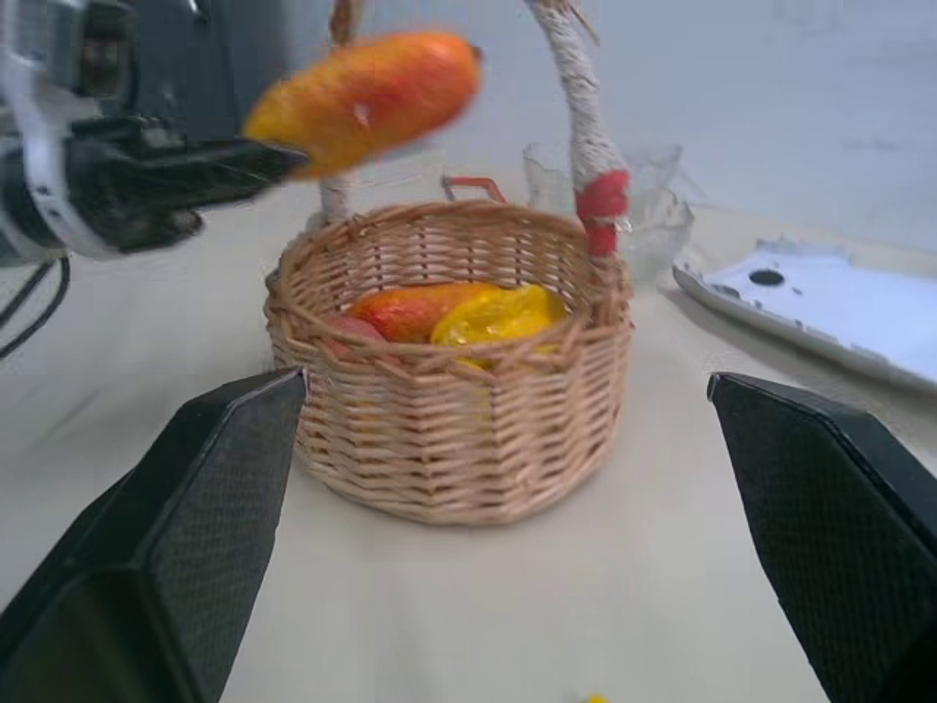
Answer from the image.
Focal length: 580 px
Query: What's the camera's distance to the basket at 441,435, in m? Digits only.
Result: 0.248
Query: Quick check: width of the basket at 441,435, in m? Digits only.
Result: 0.165
